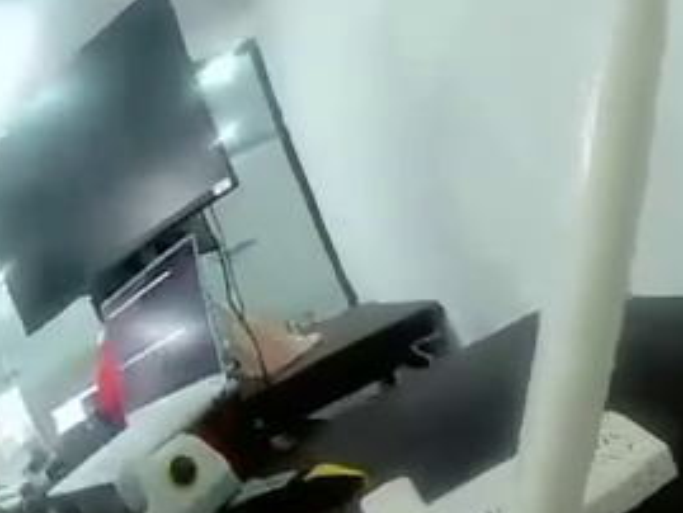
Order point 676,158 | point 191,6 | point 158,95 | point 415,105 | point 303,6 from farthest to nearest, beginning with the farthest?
point 191,6 → point 303,6 → point 415,105 → point 158,95 → point 676,158

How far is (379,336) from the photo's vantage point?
5.081ft

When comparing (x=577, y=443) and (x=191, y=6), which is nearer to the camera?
(x=577, y=443)

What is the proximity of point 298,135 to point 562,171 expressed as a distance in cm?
205.0

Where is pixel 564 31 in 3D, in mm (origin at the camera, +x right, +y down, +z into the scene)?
(275, -316, 641)

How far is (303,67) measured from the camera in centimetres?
210.2

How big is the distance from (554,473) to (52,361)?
314.8 centimetres

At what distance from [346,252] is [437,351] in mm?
1158

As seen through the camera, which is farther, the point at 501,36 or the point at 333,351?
the point at 333,351

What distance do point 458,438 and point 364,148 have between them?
132.1cm

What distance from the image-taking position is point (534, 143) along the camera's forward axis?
32.13 inches

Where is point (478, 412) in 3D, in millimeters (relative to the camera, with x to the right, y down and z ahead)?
(141, 164, 536)

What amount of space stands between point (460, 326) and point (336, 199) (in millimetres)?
1056

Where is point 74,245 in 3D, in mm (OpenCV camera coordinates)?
(-492, -39, 897)

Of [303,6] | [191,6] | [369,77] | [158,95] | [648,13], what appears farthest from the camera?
[191,6]

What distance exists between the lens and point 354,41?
1437 mm

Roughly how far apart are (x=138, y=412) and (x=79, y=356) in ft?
6.73

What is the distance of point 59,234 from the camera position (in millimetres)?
906

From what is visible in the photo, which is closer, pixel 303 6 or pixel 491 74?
pixel 491 74

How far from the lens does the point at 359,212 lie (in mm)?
2108

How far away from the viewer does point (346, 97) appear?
1.71m

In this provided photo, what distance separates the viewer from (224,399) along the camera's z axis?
777mm

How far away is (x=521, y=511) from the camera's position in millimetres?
79
